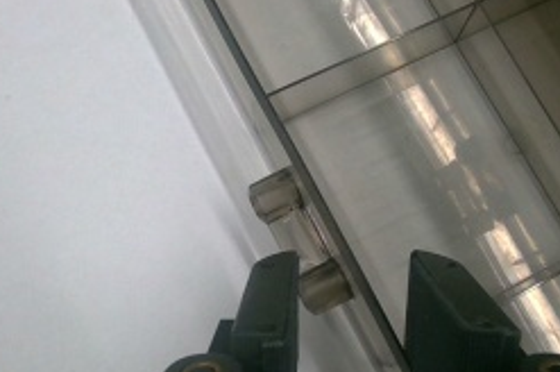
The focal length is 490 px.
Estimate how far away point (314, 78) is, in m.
0.144
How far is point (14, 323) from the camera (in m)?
0.125
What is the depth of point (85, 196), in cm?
13.2
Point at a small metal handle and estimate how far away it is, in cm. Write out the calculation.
Pixel: (327, 286)
Opposite edges: (266, 177), (332, 307)
Size in pixels = sqrt((332 - 266)^2 + (307 - 177)^2) = 146 px
Real size: about 2.9 cm
Distance = focal length * real size / size in pixels = 490 * 2.9 / 146 = 9.7 cm
